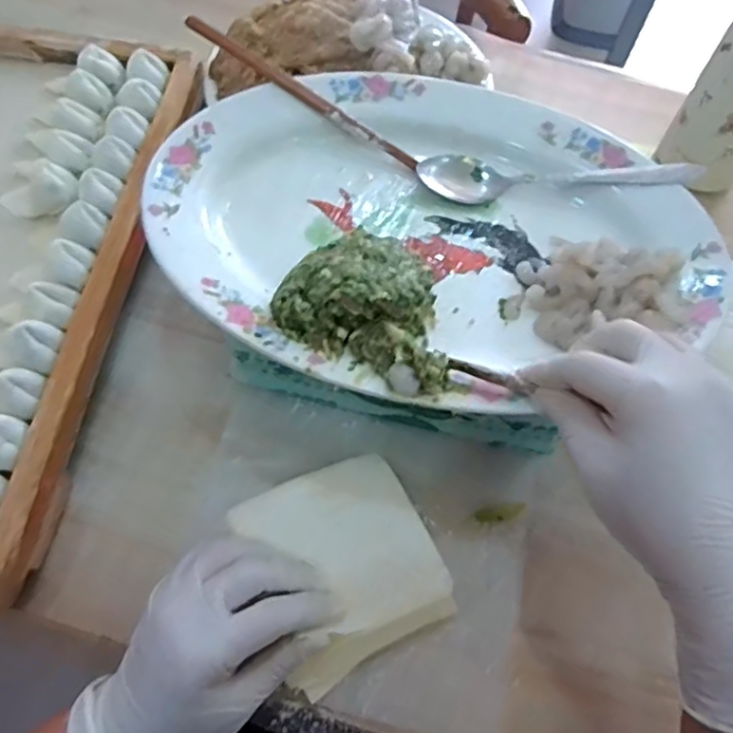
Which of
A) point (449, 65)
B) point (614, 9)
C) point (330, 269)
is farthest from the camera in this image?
point (614, 9)

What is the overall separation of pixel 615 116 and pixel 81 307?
0.532m

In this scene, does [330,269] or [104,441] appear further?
[104,441]

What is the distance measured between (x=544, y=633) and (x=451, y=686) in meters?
0.067

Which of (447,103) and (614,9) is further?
(614,9)

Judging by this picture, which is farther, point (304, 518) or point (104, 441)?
point (104, 441)

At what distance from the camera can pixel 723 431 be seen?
0.840 feet

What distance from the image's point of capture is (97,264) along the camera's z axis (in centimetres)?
43.9

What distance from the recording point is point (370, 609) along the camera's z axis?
0.357 meters

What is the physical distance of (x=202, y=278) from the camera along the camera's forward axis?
1.171ft

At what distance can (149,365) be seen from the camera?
17.86 inches

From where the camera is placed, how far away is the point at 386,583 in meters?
0.365

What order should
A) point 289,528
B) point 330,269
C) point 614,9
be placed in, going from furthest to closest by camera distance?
point 614,9, point 289,528, point 330,269

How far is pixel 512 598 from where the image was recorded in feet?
1.271

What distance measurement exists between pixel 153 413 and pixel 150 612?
0.148 m

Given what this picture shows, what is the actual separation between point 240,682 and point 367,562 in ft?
0.306

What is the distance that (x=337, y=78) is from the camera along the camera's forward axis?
443 mm

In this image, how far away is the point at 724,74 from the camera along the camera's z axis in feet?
1.549

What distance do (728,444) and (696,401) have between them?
21mm

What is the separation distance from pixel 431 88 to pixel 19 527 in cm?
38.4

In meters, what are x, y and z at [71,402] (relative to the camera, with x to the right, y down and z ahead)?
(-0.181, 0.022, 0.392)

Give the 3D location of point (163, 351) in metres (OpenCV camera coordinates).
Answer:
(-0.146, -0.011, 0.460)

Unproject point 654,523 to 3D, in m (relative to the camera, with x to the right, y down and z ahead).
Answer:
(0.116, 0.063, 0.256)
